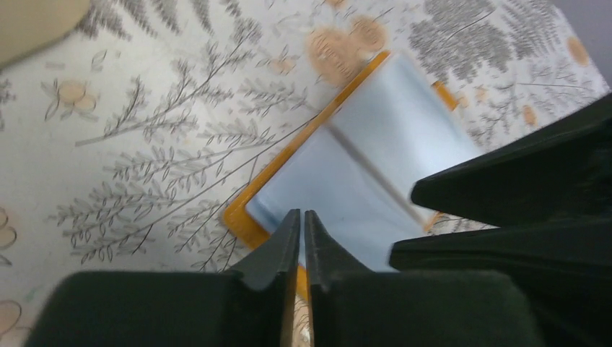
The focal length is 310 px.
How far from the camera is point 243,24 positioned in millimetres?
188

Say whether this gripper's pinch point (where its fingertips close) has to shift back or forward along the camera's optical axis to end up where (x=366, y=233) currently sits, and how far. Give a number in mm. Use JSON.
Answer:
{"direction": "forward", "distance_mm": 23}

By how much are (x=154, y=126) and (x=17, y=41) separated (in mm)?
60

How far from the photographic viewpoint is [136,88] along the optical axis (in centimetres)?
15.3

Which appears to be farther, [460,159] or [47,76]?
[460,159]

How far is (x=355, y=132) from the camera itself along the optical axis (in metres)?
0.184

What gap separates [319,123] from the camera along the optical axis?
19.2 cm

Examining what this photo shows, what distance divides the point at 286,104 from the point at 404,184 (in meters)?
0.086

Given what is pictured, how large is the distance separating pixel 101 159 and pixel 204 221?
0.053 meters

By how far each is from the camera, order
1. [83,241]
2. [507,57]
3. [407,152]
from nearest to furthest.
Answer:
[83,241] → [407,152] → [507,57]

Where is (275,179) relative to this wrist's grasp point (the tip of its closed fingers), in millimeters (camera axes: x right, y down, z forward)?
(-14, -17, 13)

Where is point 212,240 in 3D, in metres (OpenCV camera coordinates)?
(-0.046, 0.031, 0.150)

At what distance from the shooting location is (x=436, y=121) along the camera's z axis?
0.704ft

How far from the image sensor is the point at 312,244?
0.325 ft

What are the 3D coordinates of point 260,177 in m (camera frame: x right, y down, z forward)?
(-0.025, 0.000, 0.168)

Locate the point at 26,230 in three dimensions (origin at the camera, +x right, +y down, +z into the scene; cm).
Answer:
(-11.1, 2.1, 12.2)

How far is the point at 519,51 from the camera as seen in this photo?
32.1cm

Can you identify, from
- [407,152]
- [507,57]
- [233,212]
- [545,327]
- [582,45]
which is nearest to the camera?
[545,327]

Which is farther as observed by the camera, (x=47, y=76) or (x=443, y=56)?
(x=443, y=56)

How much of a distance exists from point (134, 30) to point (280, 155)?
3.90 inches

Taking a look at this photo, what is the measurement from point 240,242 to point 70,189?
77 millimetres

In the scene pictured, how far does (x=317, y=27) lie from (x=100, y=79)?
0.136 metres

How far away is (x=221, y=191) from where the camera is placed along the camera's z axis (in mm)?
157

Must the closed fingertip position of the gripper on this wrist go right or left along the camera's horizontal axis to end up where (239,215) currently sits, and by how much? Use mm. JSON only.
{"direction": "left", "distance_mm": 32}

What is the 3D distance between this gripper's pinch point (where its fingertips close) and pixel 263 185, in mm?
31

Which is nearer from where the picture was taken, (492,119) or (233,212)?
(233,212)

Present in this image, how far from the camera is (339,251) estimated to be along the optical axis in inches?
3.73
